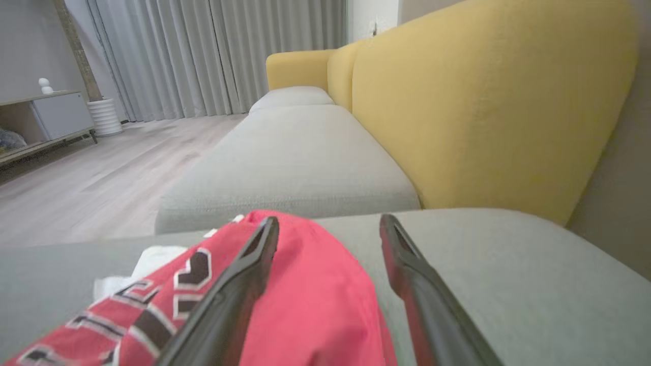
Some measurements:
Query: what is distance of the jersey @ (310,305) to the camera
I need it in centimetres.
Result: 19.9 centimetres
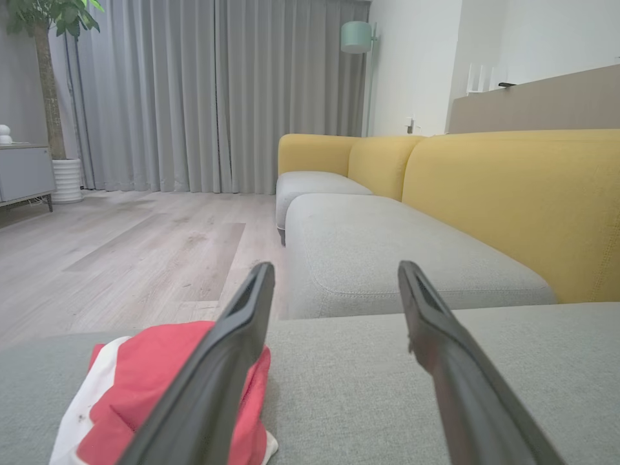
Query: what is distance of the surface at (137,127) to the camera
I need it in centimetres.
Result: 325.4 centimetres
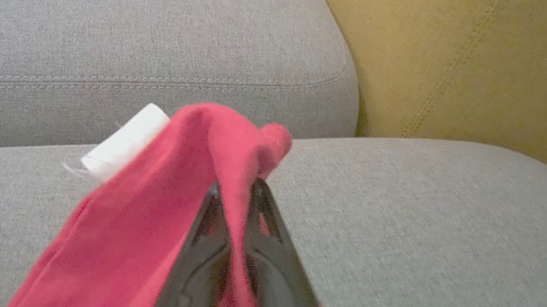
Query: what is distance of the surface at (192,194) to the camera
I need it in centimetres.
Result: 10.3 centimetres
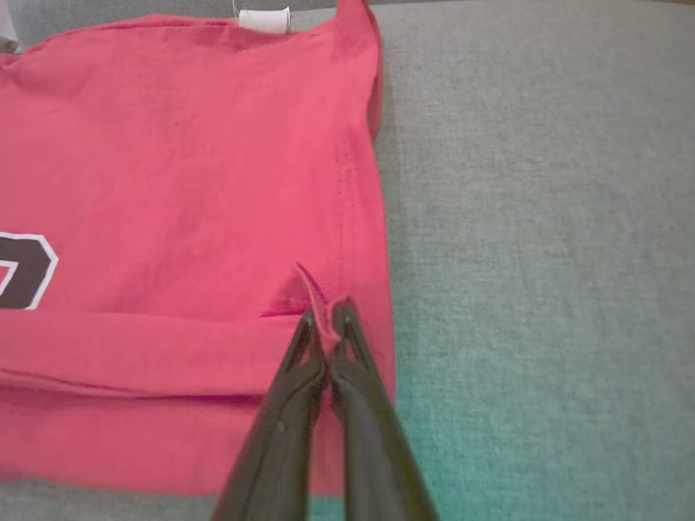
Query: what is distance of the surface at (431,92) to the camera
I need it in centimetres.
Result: 18.3 centimetres
